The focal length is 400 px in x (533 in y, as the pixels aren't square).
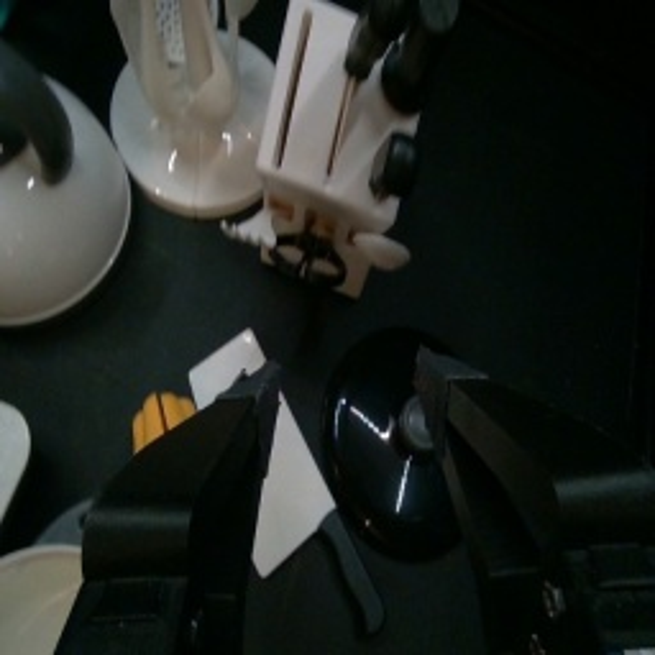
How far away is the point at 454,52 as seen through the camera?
374mm

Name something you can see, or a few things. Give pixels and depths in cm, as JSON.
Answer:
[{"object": "black round dish", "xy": [397, 466], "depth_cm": 24.4}, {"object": "white knife block", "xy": [328, 142], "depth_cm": 18.3}, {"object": "white bowl", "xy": [52, 218], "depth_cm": 21.6}, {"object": "white card", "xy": [287, 474], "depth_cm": 23.8}]

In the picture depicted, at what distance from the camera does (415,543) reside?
0.769 feet

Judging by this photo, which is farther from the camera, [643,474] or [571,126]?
[571,126]

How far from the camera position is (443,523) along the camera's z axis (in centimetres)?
23.8

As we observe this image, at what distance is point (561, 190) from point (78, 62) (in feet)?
1.301

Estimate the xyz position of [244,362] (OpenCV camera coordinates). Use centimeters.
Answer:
(-5.3, 1.6, 25.6)

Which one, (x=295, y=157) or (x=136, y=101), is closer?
(x=295, y=157)

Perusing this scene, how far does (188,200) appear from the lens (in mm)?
277

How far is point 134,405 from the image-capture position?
0.242 meters

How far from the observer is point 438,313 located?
28.7 centimetres

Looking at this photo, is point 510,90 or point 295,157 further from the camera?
point 510,90

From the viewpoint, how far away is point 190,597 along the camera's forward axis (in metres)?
0.071

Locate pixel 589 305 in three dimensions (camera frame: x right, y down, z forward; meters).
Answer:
(0.201, -0.013, 0.305)

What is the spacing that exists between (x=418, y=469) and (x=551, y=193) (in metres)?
0.220

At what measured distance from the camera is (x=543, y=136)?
13.97 inches

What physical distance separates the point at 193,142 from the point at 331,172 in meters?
0.134

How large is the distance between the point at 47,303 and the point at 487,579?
0.248 meters
